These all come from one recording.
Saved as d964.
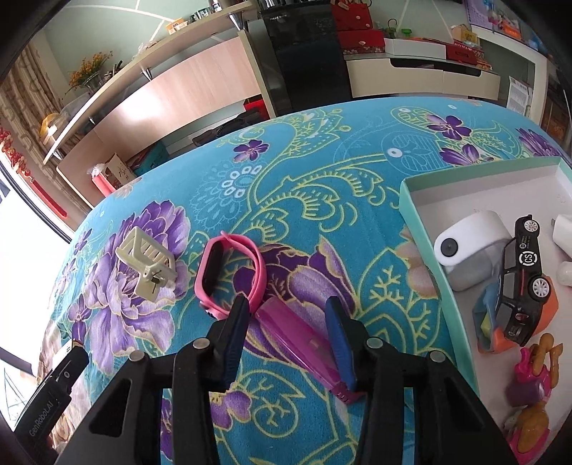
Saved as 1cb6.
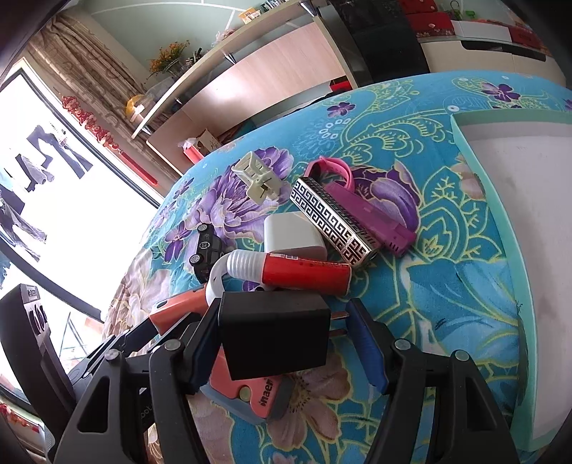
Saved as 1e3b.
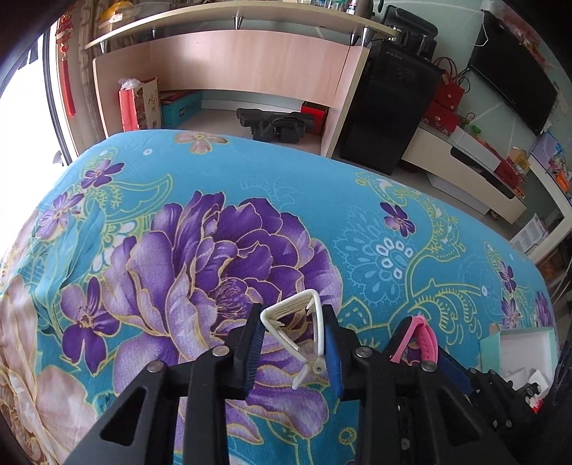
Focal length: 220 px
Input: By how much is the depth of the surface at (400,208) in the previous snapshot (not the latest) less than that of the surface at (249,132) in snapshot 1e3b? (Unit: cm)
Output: 90.4 centimeters
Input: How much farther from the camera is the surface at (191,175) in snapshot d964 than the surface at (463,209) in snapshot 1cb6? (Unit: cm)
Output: 13.6 centimeters
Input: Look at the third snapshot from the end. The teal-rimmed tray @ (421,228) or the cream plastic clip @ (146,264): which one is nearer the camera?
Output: the teal-rimmed tray
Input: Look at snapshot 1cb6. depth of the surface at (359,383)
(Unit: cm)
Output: 9.5 centimeters
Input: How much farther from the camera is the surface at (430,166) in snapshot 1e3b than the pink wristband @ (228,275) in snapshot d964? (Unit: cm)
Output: 85.0 centimeters
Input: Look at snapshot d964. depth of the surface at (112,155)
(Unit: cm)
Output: 94.3 centimeters
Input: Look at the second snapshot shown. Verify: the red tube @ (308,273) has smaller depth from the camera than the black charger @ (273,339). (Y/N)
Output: N
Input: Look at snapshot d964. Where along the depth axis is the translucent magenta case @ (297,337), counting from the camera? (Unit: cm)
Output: 11.3 centimeters
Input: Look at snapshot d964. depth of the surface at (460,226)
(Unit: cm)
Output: 8.0 centimeters
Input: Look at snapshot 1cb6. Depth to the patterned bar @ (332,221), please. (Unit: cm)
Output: 14.0 centimeters
